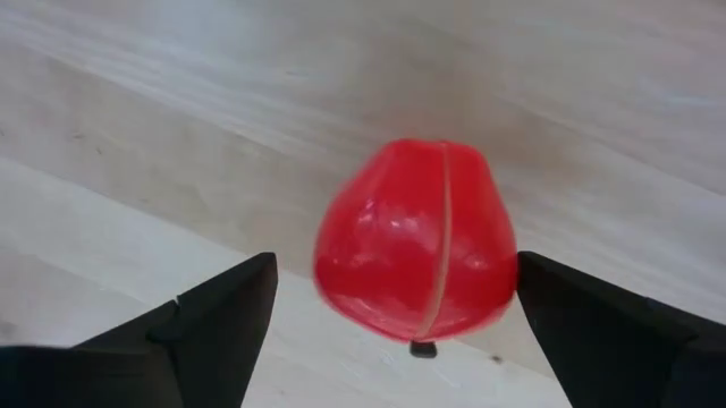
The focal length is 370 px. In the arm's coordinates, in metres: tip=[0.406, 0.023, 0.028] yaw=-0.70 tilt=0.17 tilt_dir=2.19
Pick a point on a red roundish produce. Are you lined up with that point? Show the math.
Red roundish produce: at (414, 255)
Going straight down, the gripper lands at: (399, 271)
Offset right in the image ~ 0.005 m
Offset up in the image ~ 0.013 m
Image right, in the arm's axes = (cos(yaw), sin(yaw)) = (cos(-0.70), sin(-0.70)) = (0.765, -0.644)
Image up, in the arm's axes = (-sin(yaw), cos(yaw)) = (0.644, 0.765)
Move = offset right * image right + offset up * image up = 0.005 * (0.765, -0.644) + 0.013 * (0.644, 0.765) = (0.012, 0.007) m
New position = tip + move = (0.406, 0.023) + (0.012, 0.007) = (0.418, 0.030) m
Length of the move = sqrt(0.012**2 + 0.007**2) = 0.014 m
Lined up (within 0.02 m)? 0.014 < 0.02, so yes
